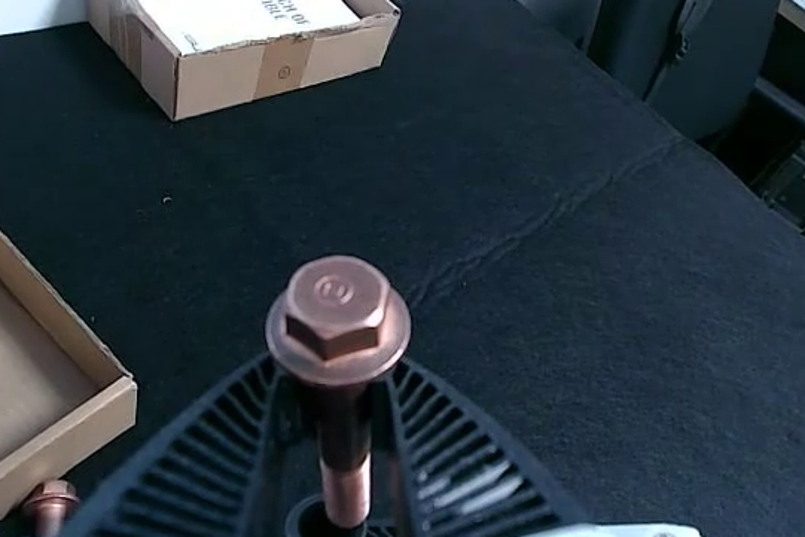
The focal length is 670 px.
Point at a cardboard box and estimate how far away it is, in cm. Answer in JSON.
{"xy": [237, 73], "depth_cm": 43.8}
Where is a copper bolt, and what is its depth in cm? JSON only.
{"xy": [51, 503], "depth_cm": 26.9}
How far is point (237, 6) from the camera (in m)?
0.465
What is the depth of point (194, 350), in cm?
33.5
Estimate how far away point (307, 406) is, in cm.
11.7
